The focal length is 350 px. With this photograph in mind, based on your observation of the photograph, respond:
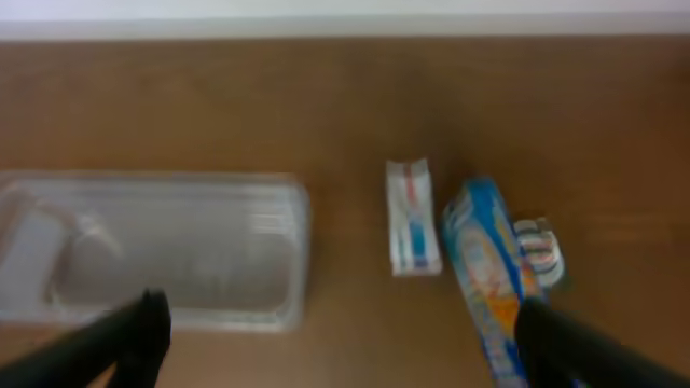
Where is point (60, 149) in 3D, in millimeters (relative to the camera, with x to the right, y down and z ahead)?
(-380, -59, 468)

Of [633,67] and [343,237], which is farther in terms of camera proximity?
[633,67]

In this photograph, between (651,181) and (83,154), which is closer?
(651,181)

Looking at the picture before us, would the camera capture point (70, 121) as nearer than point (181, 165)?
No

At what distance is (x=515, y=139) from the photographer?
0.445 meters

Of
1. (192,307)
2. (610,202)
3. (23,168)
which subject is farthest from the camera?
(23,168)

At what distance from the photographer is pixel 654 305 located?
0.359 meters

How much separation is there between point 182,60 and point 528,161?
505 millimetres

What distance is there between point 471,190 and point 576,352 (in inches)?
10.28

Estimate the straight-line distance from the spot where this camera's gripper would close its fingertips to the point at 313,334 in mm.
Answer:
293

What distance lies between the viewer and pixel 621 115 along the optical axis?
0.452m

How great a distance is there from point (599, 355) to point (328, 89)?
46.1 cm

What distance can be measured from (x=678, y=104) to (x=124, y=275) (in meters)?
0.724

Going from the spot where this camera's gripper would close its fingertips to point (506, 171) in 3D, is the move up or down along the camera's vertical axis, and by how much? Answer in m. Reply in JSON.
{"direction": "up", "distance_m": 0.060}

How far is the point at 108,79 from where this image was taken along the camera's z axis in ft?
1.690

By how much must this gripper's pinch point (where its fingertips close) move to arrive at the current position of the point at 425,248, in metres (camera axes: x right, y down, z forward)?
(0.087, 0.023, 0.269)

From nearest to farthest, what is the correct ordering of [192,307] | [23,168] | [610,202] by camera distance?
[192,307]
[610,202]
[23,168]

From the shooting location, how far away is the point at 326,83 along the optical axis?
0.493 m

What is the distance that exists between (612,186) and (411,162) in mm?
240

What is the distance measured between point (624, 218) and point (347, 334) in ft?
1.121

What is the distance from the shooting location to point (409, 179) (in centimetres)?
39.9

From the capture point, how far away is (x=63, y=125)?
1.591ft

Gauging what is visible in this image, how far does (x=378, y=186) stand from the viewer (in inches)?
16.79

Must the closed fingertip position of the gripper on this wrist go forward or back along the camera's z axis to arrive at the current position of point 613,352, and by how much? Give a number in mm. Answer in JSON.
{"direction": "back", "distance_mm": 31}

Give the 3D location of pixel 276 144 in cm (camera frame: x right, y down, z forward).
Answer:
(-8.5, -6.2, 45.5)

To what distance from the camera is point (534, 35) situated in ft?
1.688

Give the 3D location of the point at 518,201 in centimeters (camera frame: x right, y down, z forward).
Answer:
(20.8, 1.0, 41.2)
